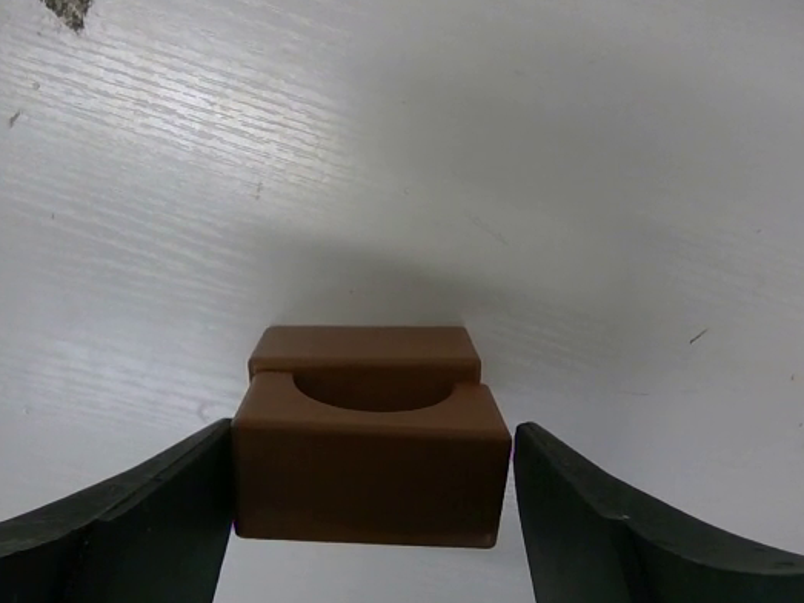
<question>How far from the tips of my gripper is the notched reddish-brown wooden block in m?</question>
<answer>0.023 metres</answer>
